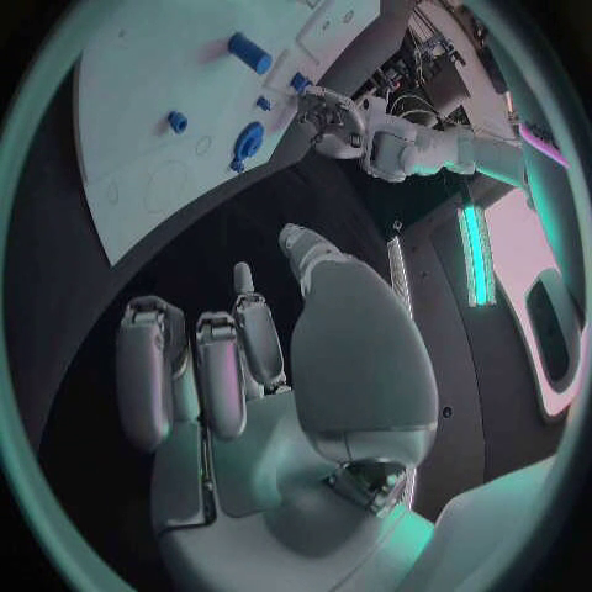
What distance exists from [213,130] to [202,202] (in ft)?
0.517

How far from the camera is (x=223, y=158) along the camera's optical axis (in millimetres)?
221

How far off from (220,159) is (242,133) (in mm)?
48

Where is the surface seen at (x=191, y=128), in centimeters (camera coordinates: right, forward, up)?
(-10.8, 12.5, 14.3)

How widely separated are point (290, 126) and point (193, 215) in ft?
0.936

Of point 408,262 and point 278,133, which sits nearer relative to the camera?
point 278,133

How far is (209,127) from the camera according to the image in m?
0.145

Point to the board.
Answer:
(136, 185)

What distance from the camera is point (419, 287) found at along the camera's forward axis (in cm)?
182.9

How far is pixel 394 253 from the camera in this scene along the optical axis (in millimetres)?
2487

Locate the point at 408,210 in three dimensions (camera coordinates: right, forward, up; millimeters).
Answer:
(1976, 2278, 1149)

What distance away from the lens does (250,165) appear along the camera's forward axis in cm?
33.7

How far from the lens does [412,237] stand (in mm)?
2281

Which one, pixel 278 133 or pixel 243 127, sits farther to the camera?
pixel 278 133

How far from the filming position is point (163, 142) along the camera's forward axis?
0.106 m

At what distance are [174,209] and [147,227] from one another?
0.049m

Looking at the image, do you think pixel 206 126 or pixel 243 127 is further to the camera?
pixel 243 127

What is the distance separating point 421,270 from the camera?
1912mm
